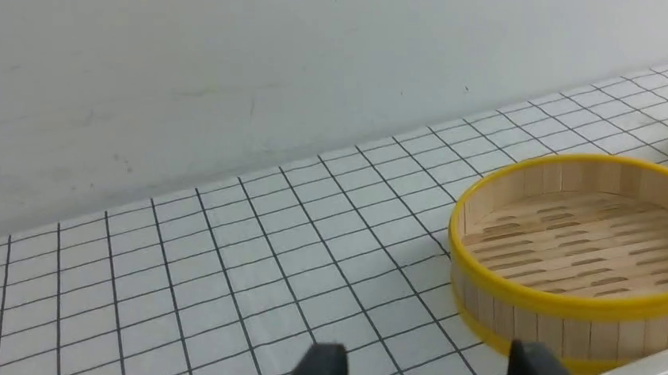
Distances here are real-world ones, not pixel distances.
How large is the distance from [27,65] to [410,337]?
1.503 ft

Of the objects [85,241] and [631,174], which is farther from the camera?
[85,241]

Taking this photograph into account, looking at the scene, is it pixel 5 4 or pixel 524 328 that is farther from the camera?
pixel 5 4

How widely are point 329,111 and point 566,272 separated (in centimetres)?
38.9

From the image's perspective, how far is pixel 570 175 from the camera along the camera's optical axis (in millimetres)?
653

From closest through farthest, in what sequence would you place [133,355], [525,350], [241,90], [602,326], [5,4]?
[525,350] → [602,326] → [133,355] → [5,4] → [241,90]

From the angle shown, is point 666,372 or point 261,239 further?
point 261,239

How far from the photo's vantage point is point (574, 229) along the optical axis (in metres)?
0.620

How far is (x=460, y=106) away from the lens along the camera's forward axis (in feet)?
3.054

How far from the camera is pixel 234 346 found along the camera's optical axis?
597 mm

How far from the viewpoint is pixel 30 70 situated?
0.734 meters

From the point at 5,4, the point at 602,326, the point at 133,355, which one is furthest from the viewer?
the point at 5,4

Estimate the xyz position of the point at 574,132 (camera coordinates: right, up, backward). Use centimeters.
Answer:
(29.4, 6.8, -85.8)

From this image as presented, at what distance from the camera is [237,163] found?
854 millimetres

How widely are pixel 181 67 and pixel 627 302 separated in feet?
1.700

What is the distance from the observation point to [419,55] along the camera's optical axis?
0.876 m

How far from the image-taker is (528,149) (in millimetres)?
833

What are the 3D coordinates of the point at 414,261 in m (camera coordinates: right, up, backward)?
(0.075, -0.070, -0.665)

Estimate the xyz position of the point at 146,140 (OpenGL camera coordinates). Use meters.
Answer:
(-0.202, 0.051, -0.805)

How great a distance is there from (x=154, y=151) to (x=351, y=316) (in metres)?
0.330

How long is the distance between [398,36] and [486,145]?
168mm

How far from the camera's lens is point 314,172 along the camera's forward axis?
2.807 feet

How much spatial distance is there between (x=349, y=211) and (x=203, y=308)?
0.194 metres
